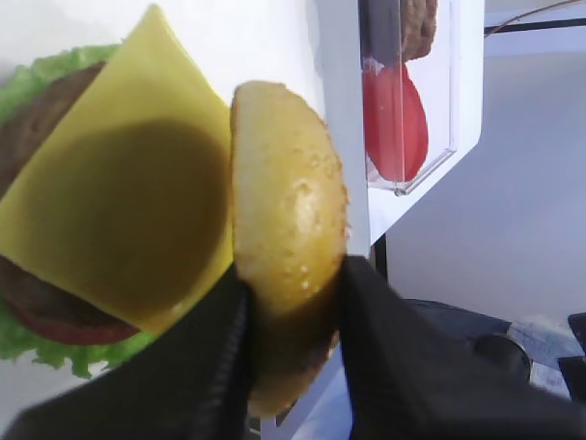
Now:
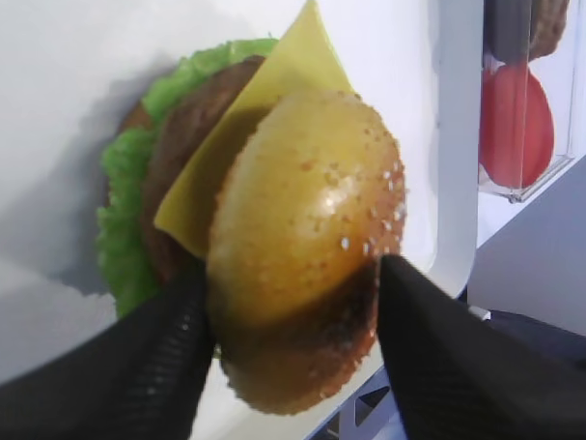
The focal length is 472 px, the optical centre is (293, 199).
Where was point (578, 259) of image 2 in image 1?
[483, 244]
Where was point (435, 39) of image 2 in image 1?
[316, 43]
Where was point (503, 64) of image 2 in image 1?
[383, 66]
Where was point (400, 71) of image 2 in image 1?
[282, 74]
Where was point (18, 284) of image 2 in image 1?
out of view
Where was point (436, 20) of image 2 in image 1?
[316, 25]
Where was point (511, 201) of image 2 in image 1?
[396, 194]
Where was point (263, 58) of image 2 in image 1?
[104, 64]
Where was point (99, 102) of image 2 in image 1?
out of view
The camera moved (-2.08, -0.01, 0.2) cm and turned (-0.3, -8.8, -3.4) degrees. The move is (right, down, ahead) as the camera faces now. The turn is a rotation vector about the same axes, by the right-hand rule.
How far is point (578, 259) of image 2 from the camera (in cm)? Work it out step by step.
In image 1: (483, 244)
Lens distortion: small
Without the rotation = (483, 244) rotated by (0.3, 8.8, 3.4) degrees = (570, 259)
Disparity in x = 570 - 578 = -8 px, too small to triangulate
Estimated depth ~ 171.8 cm
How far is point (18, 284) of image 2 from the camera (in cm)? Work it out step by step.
In image 1: out of view, so can't triangulate
Estimated depth ~ 14.1 cm
